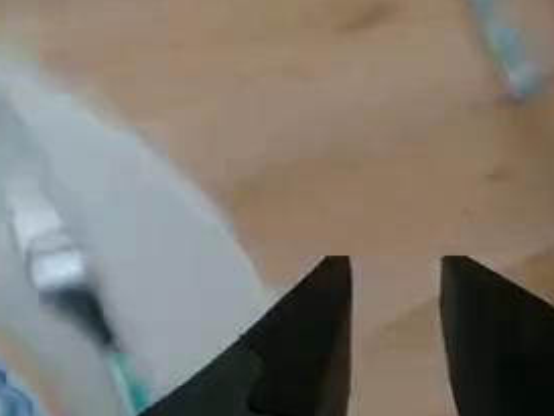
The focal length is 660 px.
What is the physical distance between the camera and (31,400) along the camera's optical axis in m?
0.254

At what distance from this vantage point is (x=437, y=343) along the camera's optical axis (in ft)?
1.057

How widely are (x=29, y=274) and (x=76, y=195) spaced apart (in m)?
0.036

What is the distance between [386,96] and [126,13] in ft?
0.437

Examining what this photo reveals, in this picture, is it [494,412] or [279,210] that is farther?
[279,210]

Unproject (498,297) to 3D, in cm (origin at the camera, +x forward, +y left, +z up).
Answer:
(8.6, -2.9, -1.2)

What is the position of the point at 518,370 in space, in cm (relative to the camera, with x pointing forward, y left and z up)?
(7.3, -2.7, -1.8)

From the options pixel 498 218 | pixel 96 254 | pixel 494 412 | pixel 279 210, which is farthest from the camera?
pixel 498 218

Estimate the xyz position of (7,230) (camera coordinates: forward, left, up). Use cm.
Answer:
(26.9, 10.5, -0.8)

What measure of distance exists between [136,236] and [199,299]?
0.038 m

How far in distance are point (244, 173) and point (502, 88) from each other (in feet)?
0.529

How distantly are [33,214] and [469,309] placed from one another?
0.222 m

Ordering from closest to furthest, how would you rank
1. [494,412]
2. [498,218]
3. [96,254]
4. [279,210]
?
[494,412] < [96,254] < [279,210] < [498,218]

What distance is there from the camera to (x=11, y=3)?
285 millimetres

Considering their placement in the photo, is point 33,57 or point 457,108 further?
point 457,108

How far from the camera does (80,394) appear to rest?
26.1cm

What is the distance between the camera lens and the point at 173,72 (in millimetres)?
303

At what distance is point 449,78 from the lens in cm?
35.1

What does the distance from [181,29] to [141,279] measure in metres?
0.116

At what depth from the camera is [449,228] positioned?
1.099ft

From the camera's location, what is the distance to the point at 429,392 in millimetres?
316

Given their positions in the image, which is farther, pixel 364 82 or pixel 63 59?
pixel 364 82

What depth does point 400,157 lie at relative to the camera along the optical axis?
1.092ft
